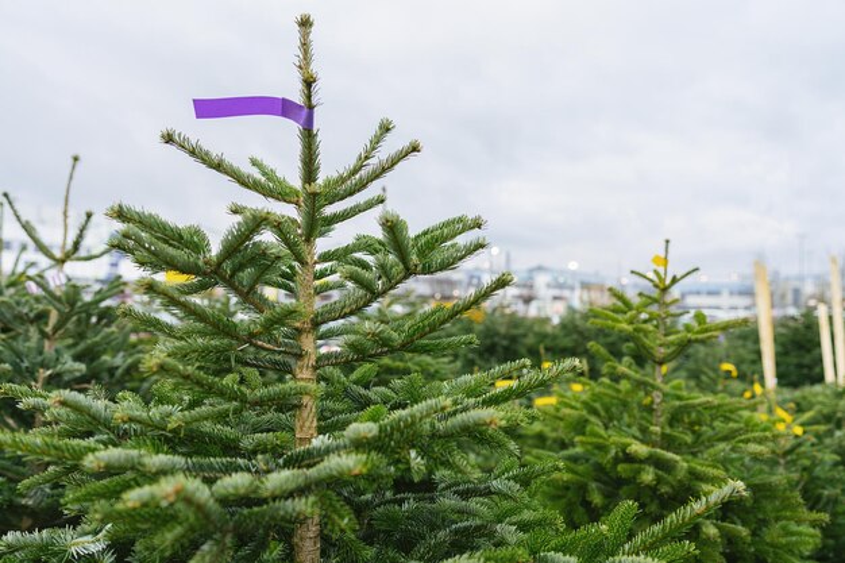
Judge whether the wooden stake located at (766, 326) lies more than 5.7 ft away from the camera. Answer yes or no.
Yes

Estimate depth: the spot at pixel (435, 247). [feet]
4.5 ft

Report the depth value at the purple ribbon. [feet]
4.6 ft

